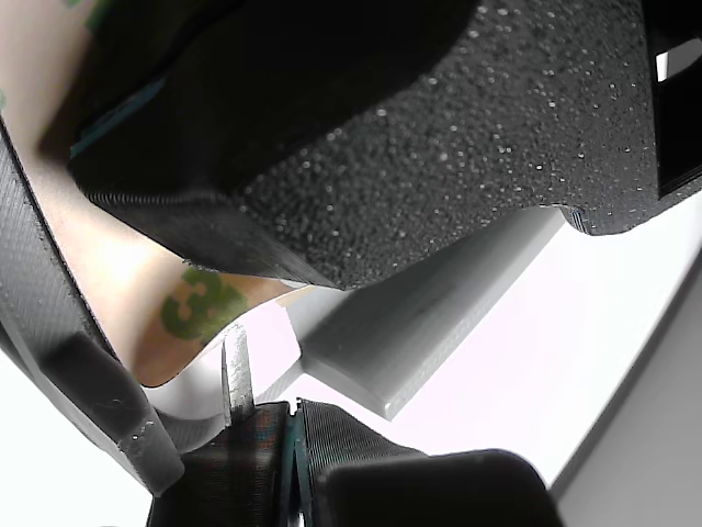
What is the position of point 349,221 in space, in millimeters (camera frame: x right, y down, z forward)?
(-2, -6, 79)

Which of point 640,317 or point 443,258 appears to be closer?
point 443,258

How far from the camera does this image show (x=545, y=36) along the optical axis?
0.06 metres

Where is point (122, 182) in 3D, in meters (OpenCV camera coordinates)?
(-0.026, -0.010, 0.076)

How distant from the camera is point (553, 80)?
0.230ft

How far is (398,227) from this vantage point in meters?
0.08

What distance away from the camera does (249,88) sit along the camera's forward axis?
2.66 inches

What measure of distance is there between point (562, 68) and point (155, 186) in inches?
1.68

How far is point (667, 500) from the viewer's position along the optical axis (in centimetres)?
64.7

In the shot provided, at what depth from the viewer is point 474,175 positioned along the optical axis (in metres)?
0.08

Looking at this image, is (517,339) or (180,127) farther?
(517,339)

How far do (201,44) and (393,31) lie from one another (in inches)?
0.83

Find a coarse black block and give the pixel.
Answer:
[362, 143]

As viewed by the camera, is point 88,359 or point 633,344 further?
point 633,344

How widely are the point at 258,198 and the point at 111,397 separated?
0.125 feet

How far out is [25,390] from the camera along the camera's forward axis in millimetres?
157

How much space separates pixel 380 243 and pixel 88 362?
44 millimetres

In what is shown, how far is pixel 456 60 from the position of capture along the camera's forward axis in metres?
0.06
